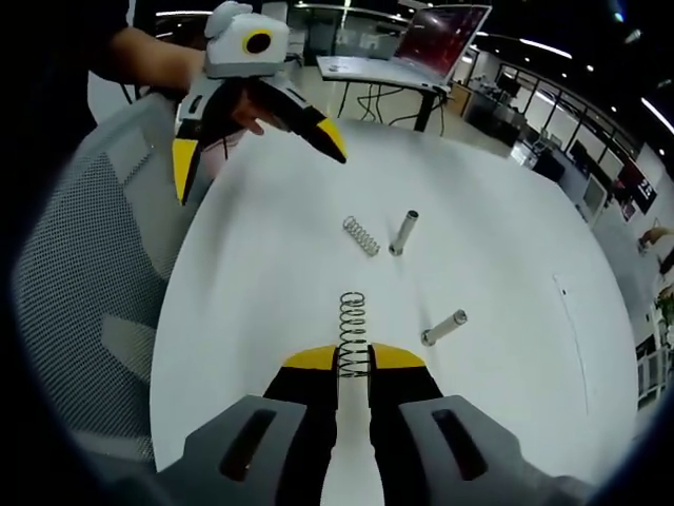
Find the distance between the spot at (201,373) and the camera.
Looks like 13.7 centimetres.
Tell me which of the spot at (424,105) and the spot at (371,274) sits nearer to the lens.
The spot at (371,274) is closest.
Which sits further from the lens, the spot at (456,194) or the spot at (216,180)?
Farther: the spot at (456,194)
